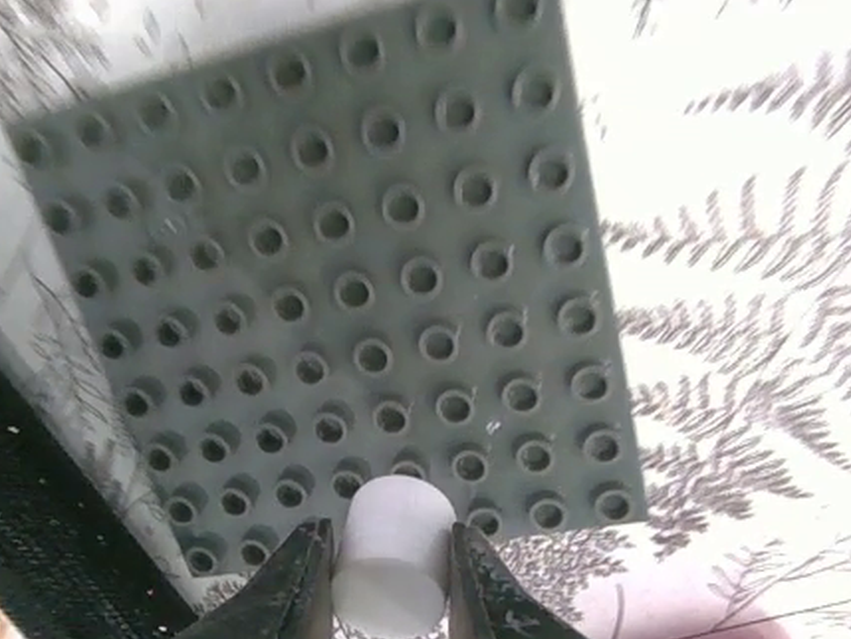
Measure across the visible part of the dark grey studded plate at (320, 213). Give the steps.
Actual span ~ 12.4 cm
Edges: (92, 329), (598, 240)
Span in the image = sqrt((598 - 92)**2 + (329 - 240)**2) = 514 px
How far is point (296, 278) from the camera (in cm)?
19.8
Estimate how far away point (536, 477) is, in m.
0.206
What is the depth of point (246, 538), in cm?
23.2
